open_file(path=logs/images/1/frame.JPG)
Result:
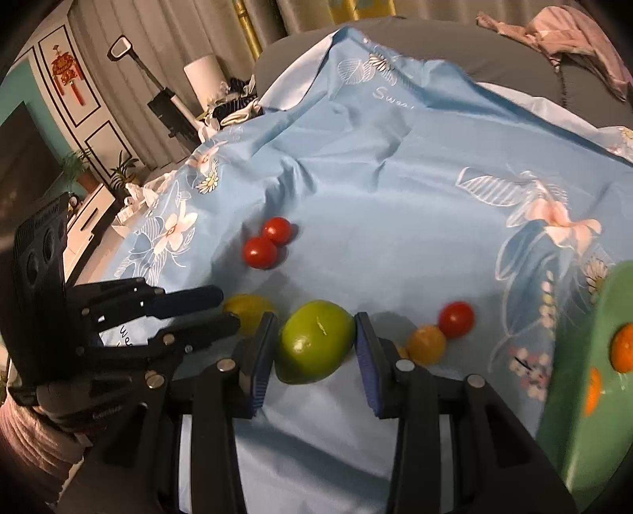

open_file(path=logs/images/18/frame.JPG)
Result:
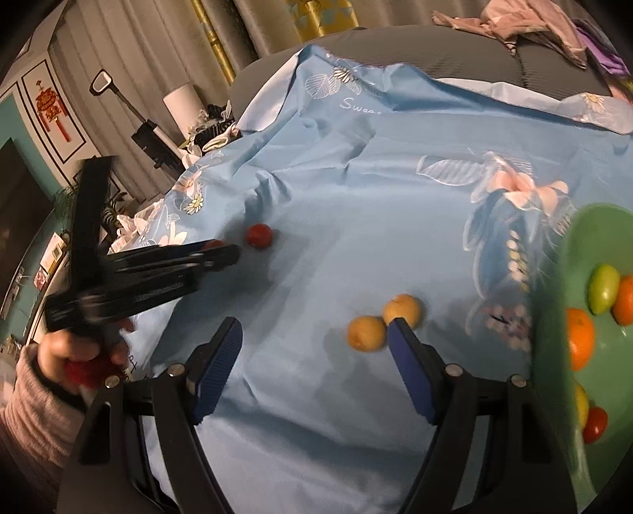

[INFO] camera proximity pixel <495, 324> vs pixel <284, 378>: pixel <495, 324>
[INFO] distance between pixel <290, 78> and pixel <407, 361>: 60 cm
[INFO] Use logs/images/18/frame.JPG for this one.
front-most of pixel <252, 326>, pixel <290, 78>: pixel <252, 326>
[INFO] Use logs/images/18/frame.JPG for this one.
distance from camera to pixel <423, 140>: 30 cm
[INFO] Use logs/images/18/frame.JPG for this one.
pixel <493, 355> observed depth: 11 cm
